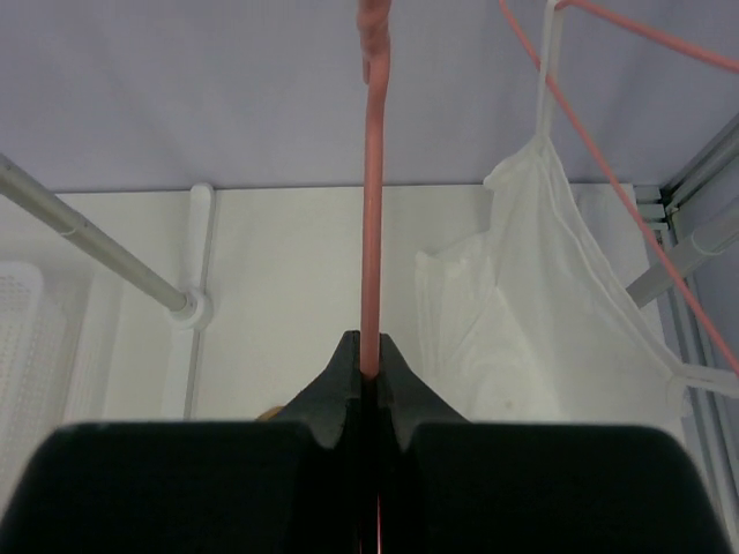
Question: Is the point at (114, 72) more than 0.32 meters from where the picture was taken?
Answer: yes

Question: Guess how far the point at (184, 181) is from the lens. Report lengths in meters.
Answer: Looks like 0.653 meters.

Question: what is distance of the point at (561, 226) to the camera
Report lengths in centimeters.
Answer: The camera is 36.3 centimeters from the point at (561, 226).

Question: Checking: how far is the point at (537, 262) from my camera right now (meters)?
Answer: The point at (537, 262) sits about 0.444 meters away.

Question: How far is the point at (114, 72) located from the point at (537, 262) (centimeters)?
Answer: Looks like 46.9 centimeters.

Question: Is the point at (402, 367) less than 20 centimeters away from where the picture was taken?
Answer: yes

